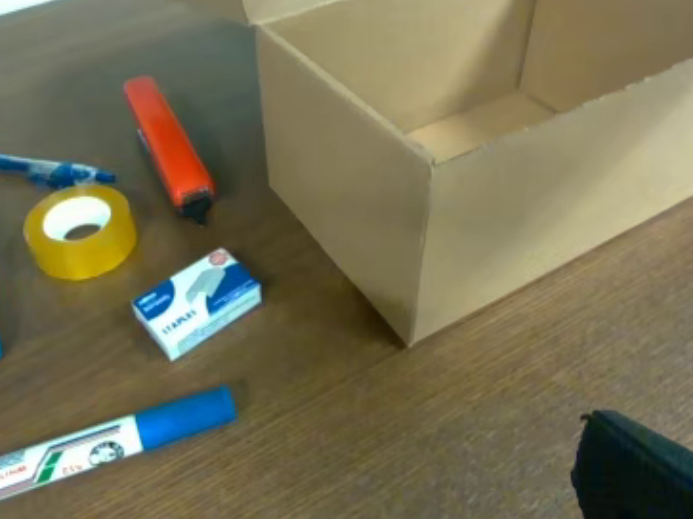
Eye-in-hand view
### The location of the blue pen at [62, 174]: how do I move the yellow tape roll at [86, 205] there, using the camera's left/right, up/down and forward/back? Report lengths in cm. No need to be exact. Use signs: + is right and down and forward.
(-3, -2, 4)

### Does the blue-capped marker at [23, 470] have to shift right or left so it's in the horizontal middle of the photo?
right

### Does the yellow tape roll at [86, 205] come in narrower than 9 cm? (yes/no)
yes

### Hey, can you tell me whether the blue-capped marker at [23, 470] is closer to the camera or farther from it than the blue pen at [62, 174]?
closer

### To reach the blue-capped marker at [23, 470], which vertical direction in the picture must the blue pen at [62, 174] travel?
down

